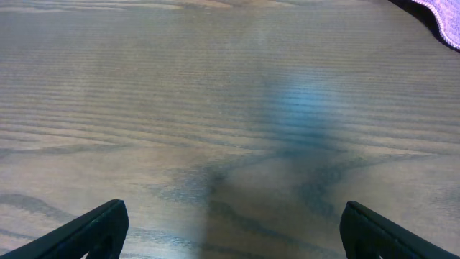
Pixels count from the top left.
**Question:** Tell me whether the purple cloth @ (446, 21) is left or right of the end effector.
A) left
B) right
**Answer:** B) right

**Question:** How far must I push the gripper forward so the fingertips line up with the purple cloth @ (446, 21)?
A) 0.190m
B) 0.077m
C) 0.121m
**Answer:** A) 0.190m

